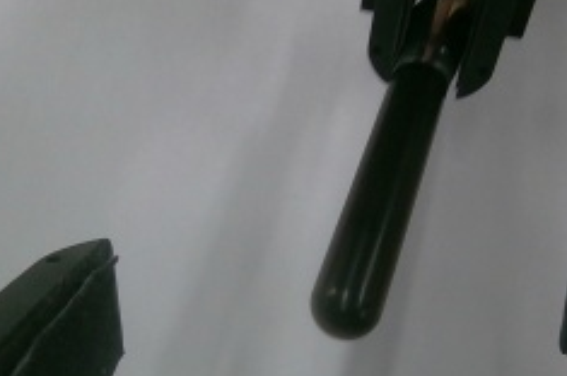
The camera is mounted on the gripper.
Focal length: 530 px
1. Width across the black handle, please. Measure in m.
The true width of the black handle is 0.016 m.
